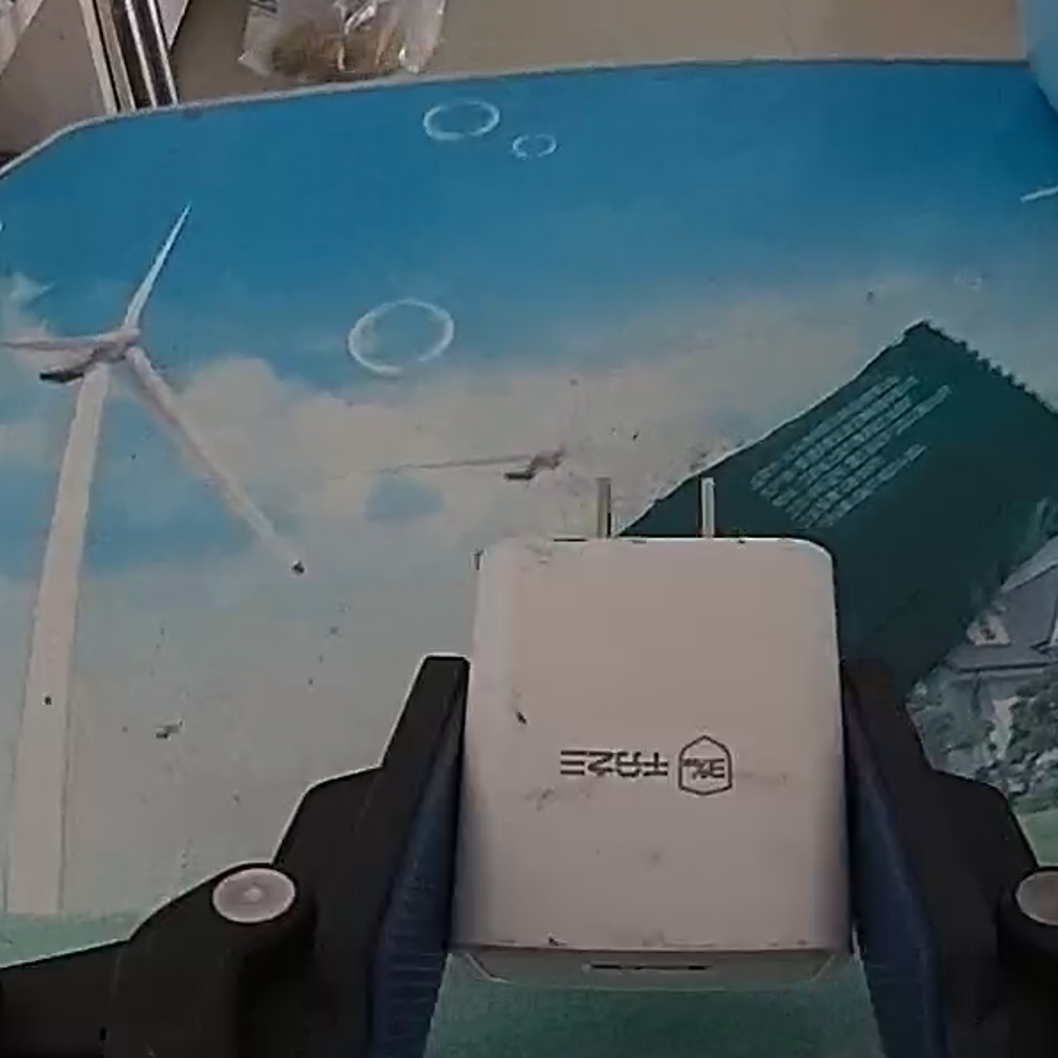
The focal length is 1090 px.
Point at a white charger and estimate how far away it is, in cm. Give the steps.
Location: (654, 750)
Endpoints: (463, 754), (841, 745)
Size in pixels = √((841 − 463)² + (754 − 745)²) = 378 px
Physical size ≈ 3.7 cm
Depth = focal length × physical size / size in pixels = 1090 × 3.7 / 378 = 10.7 cm
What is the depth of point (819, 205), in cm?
25.5
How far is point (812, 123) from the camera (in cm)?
28.1
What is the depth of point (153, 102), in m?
0.683
